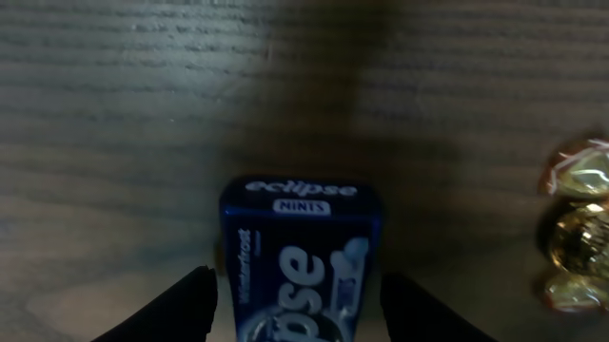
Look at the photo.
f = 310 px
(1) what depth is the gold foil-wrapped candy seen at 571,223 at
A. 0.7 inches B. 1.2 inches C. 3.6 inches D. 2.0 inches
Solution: C.
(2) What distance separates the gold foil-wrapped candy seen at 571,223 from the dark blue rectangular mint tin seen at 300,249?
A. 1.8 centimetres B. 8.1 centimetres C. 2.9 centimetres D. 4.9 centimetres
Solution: B.
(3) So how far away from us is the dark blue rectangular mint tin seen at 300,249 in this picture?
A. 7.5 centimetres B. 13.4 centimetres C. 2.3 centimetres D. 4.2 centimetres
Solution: A.
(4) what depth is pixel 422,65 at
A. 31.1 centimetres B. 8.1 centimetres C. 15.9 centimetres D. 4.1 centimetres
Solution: B.
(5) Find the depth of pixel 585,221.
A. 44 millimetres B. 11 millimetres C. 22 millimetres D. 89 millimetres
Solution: D.
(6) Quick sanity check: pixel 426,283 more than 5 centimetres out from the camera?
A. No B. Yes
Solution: B.
